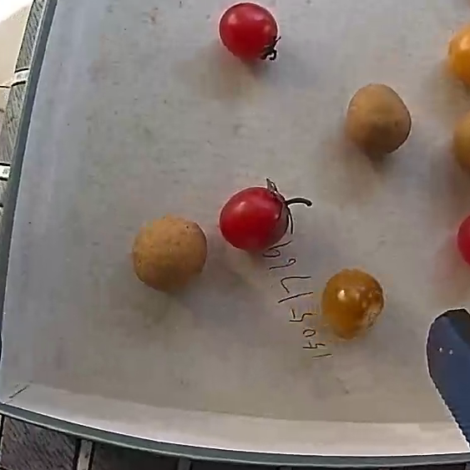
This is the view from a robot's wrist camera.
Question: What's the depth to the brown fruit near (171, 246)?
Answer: 171 mm

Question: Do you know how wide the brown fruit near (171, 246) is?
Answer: 26 mm

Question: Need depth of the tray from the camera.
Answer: 204 mm

